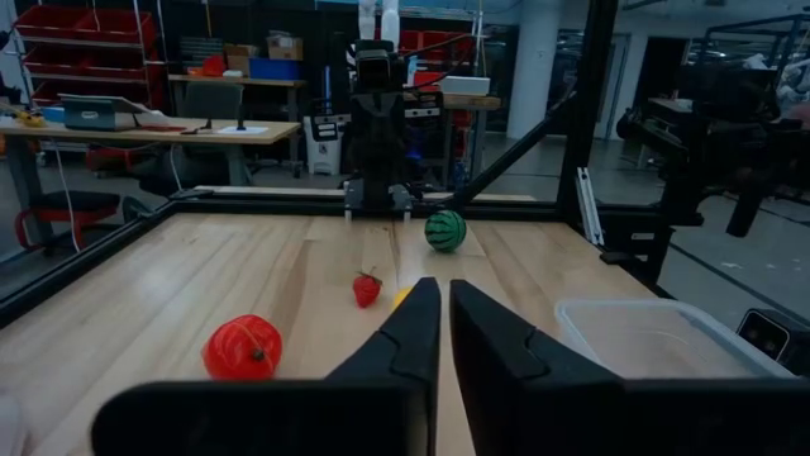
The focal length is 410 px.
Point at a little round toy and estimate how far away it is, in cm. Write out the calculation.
Pixel: (446, 227)
Edges: (446, 210), (446, 252)
Span in the image = 252 - 210 = 42 px
Physical span ≈ 6.2 cm
Depth = focal length × physical span / span in the image = 410 × 6.2 / 42 = 60.5 cm
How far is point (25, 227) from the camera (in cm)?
219.5
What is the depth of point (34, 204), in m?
2.161
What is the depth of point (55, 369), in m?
0.346
